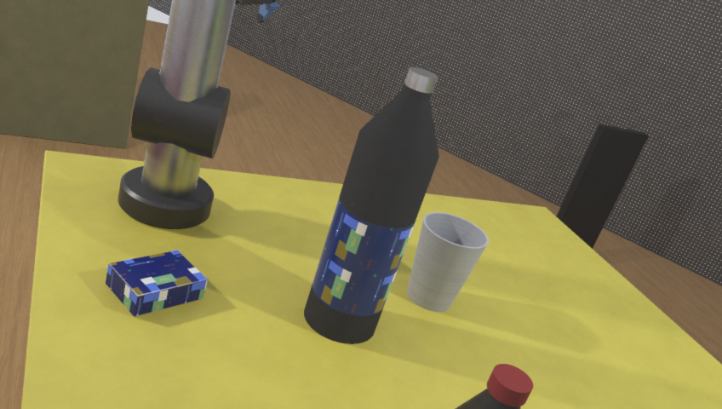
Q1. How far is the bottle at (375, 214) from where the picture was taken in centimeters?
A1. Approximately 70.2 centimetres.

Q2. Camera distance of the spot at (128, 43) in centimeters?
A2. Approximately 268.8 centimetres.

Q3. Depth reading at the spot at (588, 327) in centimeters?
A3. Approximately 97.1 centimetres.

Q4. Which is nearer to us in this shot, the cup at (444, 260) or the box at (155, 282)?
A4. The box.

